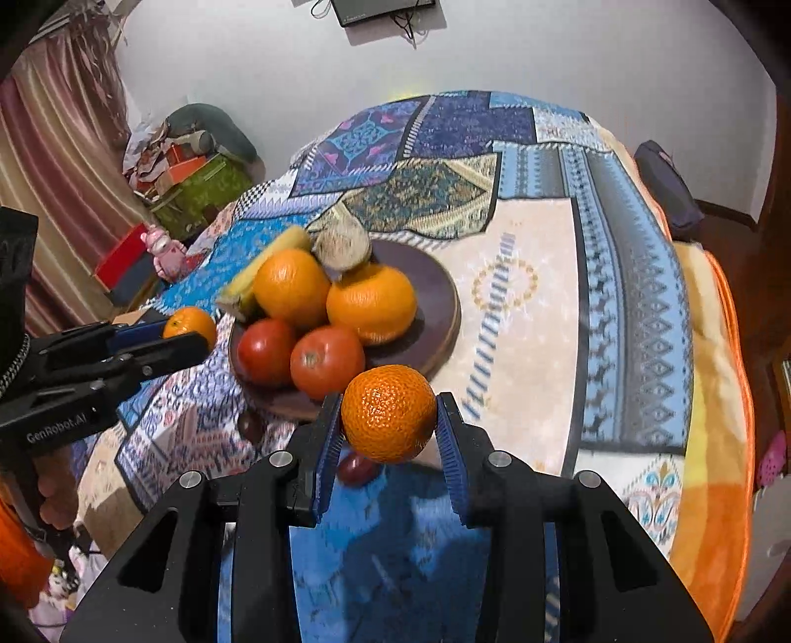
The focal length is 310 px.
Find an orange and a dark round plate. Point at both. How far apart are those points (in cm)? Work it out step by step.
Orange: at (388, 407), depth ≈ 10.3 cm
Dark round plate: at (424, 346), depth ≈ 20.8 cm
Gap in the image plane ≈ 2.9 cm
Depth gap = 20.8 − 10.3 = 10.5 cm
Distance = √(gap in the image plane² + depth gap²) = √(2.9² + 10.5²) = 10.9 cm
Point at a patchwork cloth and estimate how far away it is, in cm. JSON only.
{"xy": [597, 349], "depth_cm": 15.9}
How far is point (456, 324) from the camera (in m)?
0.218
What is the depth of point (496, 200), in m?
0.316
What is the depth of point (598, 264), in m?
0.184
